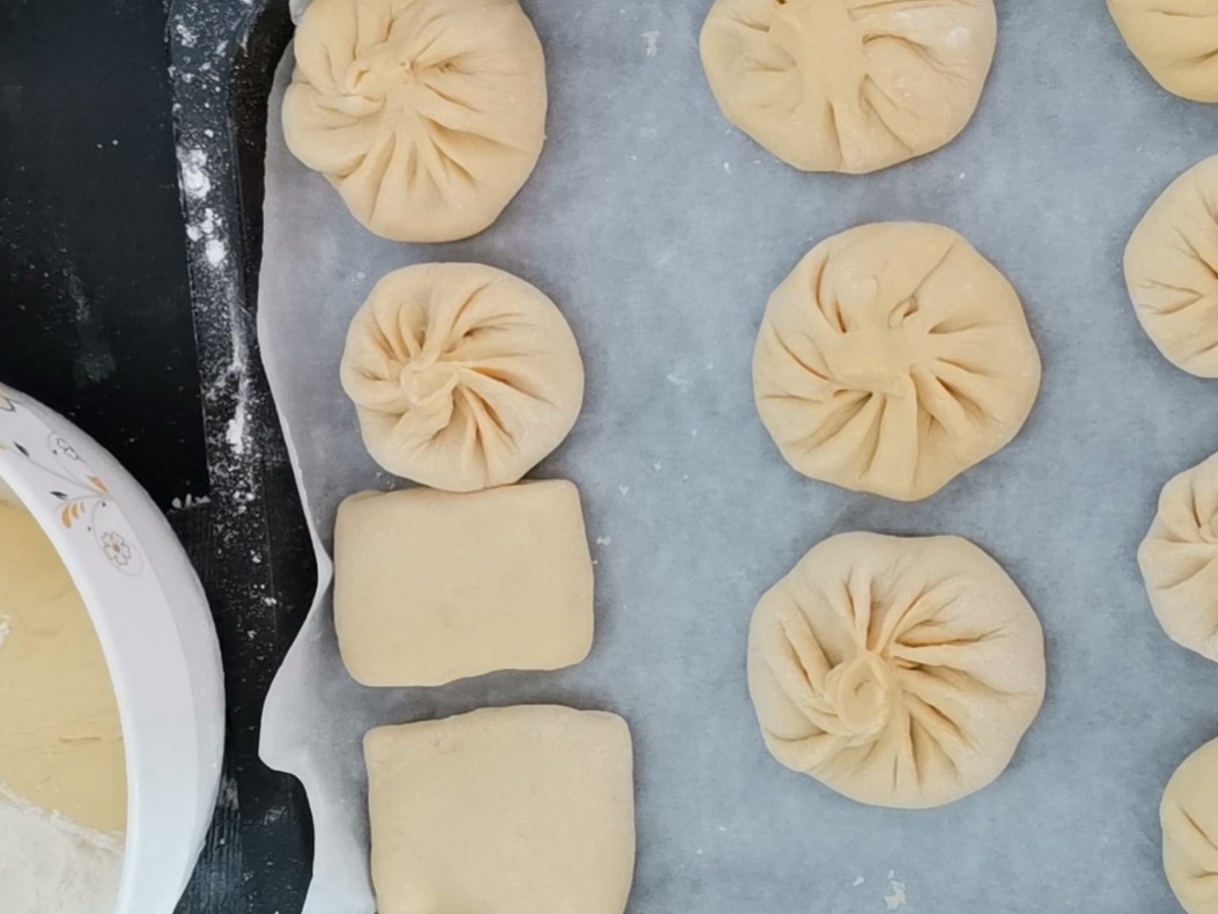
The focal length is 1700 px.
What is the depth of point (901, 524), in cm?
49.9
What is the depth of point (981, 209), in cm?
48.7
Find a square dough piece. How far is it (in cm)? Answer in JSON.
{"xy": [462, 583], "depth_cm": 50.0}
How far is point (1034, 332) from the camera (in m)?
0.485
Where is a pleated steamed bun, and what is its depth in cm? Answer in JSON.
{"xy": [897, 668], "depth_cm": 48.3}
